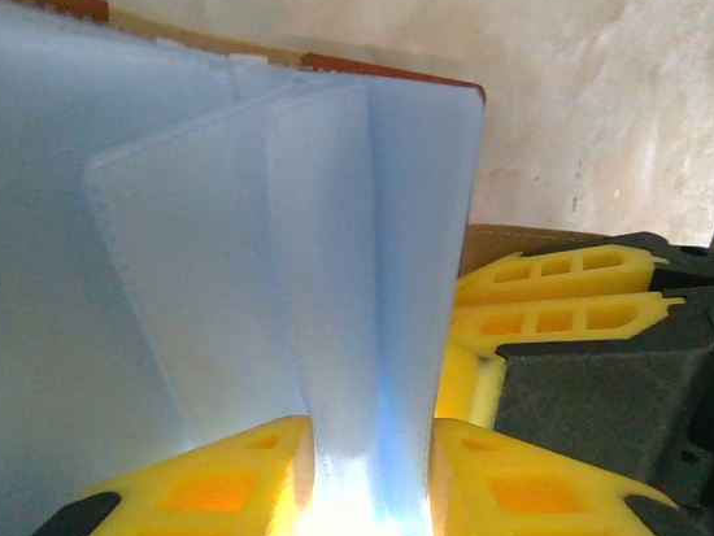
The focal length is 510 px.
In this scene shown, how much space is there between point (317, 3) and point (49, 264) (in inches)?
3.01

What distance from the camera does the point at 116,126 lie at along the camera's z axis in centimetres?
8.5

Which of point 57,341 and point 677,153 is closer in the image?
point 57,341

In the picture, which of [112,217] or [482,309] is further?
[482,309]

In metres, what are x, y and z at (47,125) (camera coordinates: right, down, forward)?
(-0.048, -0.022, 0.079)

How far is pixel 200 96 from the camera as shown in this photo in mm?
94

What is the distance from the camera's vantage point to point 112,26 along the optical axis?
0.087 metres

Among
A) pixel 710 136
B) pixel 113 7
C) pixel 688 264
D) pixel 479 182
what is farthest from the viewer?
pixel 710 136

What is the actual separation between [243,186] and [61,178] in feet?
0.101

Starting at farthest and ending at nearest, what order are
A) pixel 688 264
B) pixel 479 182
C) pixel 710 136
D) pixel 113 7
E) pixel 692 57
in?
pixel 710 136 → pixel 692 57 → pixel 479 182 → pixel 688 264 → pixel 113 7

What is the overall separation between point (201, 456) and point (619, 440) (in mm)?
79

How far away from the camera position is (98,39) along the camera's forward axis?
0.274 feet

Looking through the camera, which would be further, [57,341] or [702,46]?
[702,46]

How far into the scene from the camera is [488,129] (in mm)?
159

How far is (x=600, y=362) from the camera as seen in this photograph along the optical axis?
9.6 centimetres

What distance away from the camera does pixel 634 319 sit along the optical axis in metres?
0.103

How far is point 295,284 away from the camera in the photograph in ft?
0.351

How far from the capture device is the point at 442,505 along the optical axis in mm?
80

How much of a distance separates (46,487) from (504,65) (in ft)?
0.522

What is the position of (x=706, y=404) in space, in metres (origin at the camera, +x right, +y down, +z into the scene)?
(0.068, 0.027, 0.098)

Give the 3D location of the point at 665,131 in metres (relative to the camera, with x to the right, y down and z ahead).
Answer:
(0.157, -0.069, 0.253)

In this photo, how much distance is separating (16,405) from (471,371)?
8.6 centimetres

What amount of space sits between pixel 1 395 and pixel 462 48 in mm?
136
